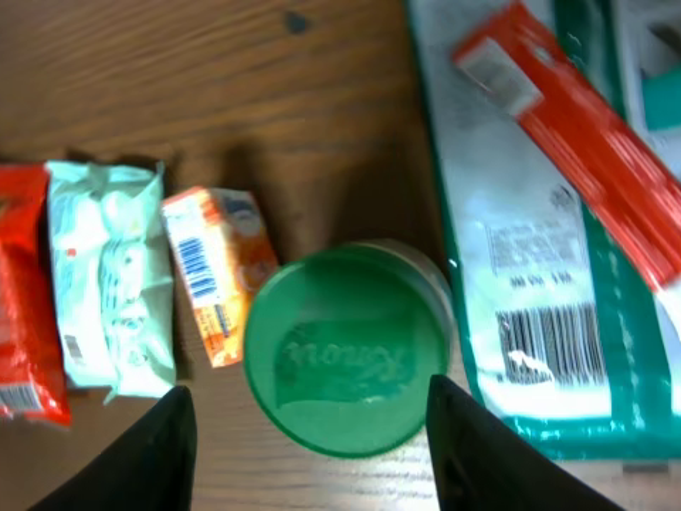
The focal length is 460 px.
[request] Which way and how far, on each of its three axes, should the hand travel to reach the small orange box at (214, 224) (cm)?
[reply] Left by 3.6 cm, up by 0.3 cm, forward by 10.5 cm.
[request] What's the remaining forward stroke to the glossy green plastic lid (cm)?
[reply] About 4.6 cm.
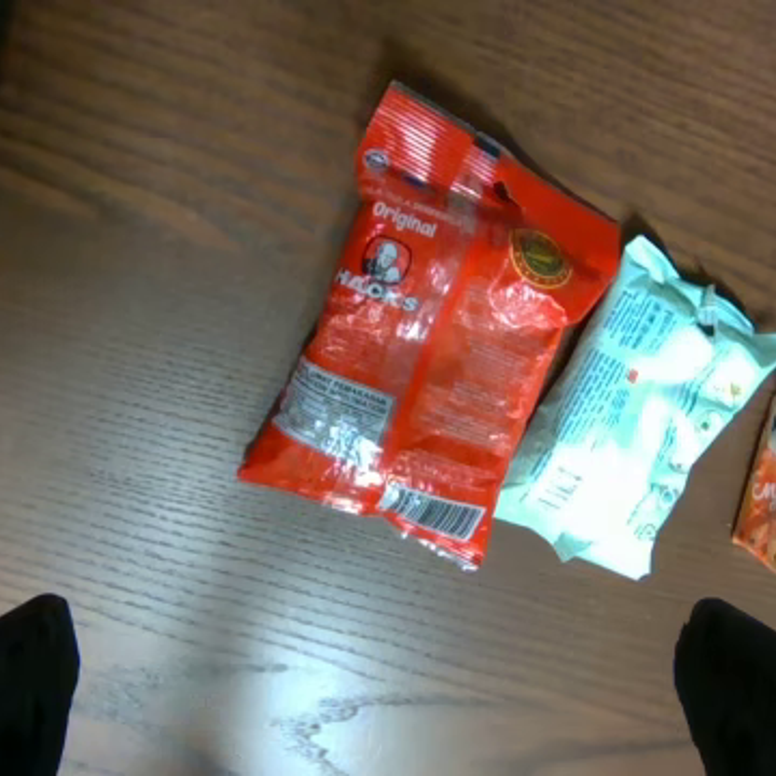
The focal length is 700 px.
[request] Which way and how far, on each of its three axes, should the hand travel to reach the red snack bag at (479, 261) (cm)?
[reply] Right by 4.1 cm, up by 0.0 cm, forward by 18.3 cm.
[request] What's the remaining forward stroke to the pale pouch (cm)?
[reply] About 18.8 cm.
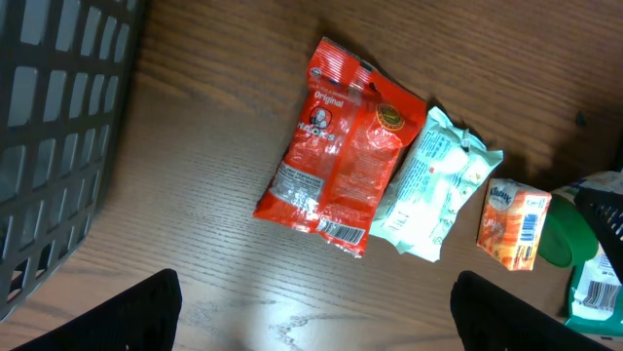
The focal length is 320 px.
[request] Which way and how far, on each of its three axes, should the hand travel to reach the red snack bag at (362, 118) (cm)?
[reply] Right by 4.1 cm, up by 0.0 cm, forward by 18.3 cm.
[request] What's the remaining forward stroke to the pale green packet at (449, 166) (cm)?
[reply] About 18.8 cm.
